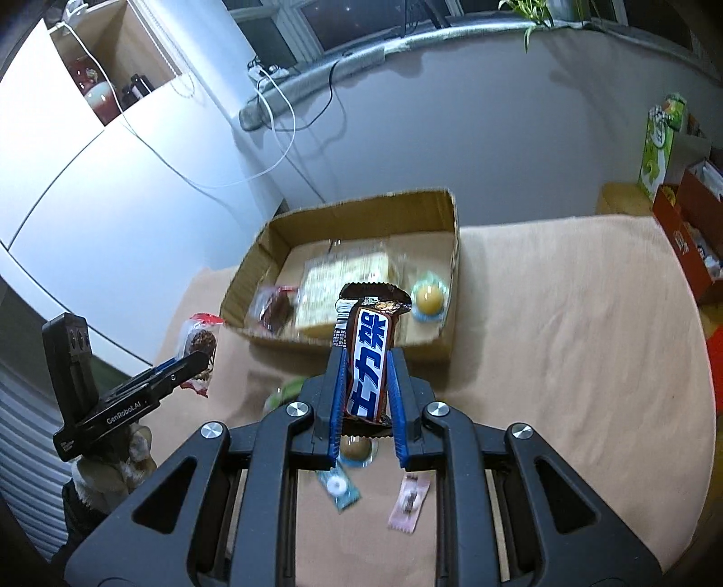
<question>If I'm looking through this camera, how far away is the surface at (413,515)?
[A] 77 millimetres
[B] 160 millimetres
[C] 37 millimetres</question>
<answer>[B] 160 millimetres</answer>
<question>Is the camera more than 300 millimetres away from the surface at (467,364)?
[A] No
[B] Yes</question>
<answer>[A] No</answer>
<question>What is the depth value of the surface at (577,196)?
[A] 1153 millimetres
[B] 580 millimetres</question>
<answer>[B] 580 millimetres</answer>
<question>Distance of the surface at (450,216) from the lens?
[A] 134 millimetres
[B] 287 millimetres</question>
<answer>[B] 287 millimetres</answer>
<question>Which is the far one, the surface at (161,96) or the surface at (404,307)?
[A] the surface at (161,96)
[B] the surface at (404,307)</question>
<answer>[A] the surface at (161,96)</answer>
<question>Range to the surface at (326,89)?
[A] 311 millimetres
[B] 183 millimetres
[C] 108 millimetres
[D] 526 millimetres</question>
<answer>[D] 526 millimetres</answer>
